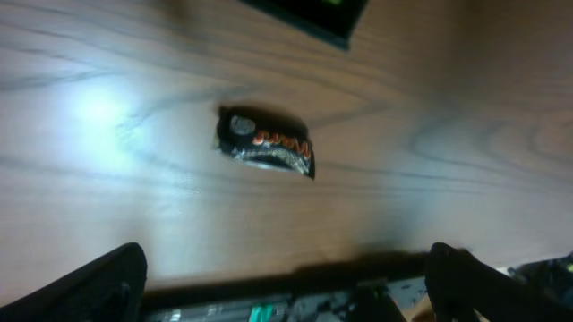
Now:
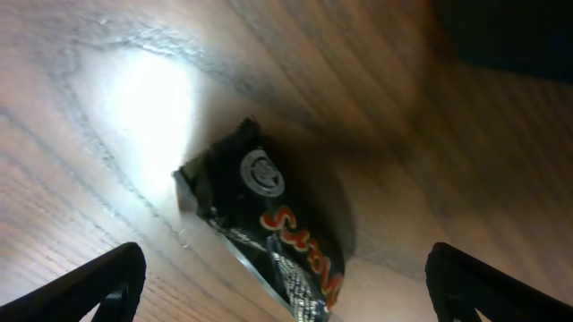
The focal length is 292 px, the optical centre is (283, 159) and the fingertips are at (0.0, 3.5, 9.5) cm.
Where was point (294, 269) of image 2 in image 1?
[284, 153]
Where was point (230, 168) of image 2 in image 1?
[228, 131]
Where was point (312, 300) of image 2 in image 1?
[299, 159]
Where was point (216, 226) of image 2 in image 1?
[239, 156]
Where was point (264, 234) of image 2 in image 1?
[259, 147]
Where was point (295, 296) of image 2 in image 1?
[293, 163]
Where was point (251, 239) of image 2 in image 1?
[256, 151]
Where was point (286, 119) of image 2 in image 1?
[233, 95]
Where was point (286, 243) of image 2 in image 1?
[270, 144]
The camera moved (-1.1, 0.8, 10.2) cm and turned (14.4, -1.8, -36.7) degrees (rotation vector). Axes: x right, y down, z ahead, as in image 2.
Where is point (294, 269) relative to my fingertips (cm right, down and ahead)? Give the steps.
Match in image 1: (284, 153)
Lens distortion: too large to triangulate
Depth by eye ≈ 9.2 cm
Right of the camera = (x - centre x) * depth / focal length = (294 - 283) * 9.2 / 292 = 0.3 cm
Down from the camera = (y - centre y) * depth / focal length = (269 - 159) * 9.2 / 292 = 3.5 cm
Offset = (right, down, depth) - fingertips = (0.3, 3.5, 9.2) - (0.0, 3.5, 9.5) = (0.3, 0.0, -0.3) cm
Between the fingers? yes
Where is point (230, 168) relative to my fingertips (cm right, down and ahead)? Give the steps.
Match in image 1: (228, 131)
Lens distortion: small, but the shift is too small to rely on once the turn is undone
Depth by eye ≈ 8.4 cm
Right of the camera = (x - centre x) * depth / focal length = (230 - 283) * 8.4 / 292 = -1.5 cm
Down from the camera = (y - centre y) * depth / focal length = (168 - 159) * 8.4 / 292 = 0.3 cm
Offset = (right, down, depth) - fingertips = (-1.5, 0.3, 8.4) - (0.0, 3.5, 9.5) = (-1.5, -3.2, -1.1) cm
Between the fingers? no
